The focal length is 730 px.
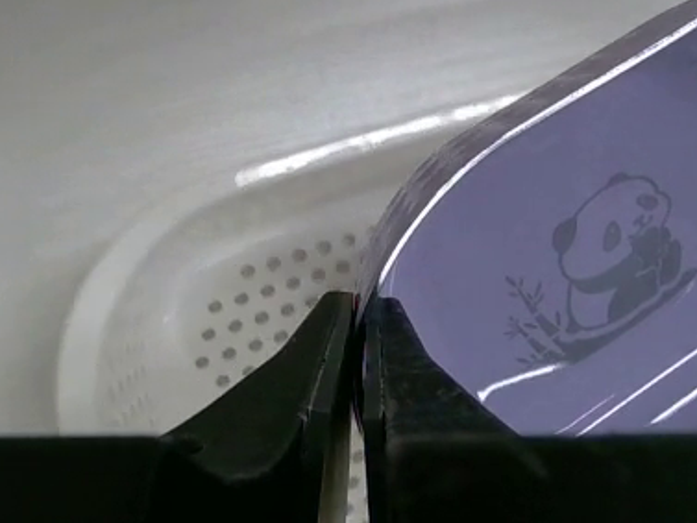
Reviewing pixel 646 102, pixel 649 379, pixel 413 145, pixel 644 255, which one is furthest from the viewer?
pixel 413 145

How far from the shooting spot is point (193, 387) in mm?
315

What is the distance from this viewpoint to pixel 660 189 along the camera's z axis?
17.0 cm

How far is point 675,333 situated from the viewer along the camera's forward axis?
0.192m

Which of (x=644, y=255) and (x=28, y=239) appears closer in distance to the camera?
(x=644, y=255)

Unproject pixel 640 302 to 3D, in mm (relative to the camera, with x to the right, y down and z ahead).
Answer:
(76, 11, 184)

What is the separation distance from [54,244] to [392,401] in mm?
250

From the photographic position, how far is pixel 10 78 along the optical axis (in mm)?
299

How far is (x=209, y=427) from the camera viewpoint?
0.273ft

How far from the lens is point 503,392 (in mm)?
187

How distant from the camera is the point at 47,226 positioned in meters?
0.304

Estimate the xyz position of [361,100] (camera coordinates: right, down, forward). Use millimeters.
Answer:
(6, -75, 335)

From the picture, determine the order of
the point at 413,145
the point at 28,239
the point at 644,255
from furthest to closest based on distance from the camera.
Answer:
the point at 413,145 > the point at 28,239 > the point at 644,255

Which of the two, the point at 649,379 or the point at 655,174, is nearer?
the point at 655,174

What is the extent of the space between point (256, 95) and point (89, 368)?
0.148 meters

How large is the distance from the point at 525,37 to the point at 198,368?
0.733 feet

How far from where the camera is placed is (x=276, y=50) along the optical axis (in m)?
0.325

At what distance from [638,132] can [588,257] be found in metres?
0.032

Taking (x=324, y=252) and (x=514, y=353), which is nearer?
(x=514, y=353)

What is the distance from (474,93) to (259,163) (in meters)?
0.111

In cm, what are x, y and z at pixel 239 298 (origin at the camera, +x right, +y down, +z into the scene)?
(-4.7, 1.6, 32.0)

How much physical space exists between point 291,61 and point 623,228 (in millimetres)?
198

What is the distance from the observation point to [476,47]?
13.71 inches
